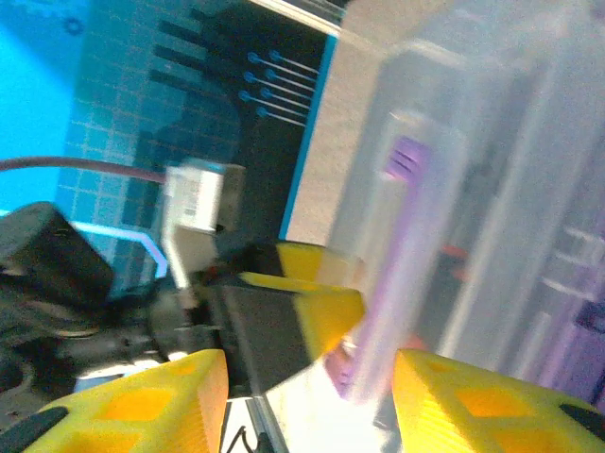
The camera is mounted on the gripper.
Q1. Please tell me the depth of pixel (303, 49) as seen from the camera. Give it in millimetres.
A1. 735 mm

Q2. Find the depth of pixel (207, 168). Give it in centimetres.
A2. 21.0 cm

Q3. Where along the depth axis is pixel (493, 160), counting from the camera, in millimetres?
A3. 151 mm

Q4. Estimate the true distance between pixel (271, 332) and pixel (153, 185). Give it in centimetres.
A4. 59.6 cm

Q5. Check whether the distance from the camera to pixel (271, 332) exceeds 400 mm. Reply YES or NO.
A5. NO

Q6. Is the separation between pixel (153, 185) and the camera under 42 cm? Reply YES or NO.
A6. NO

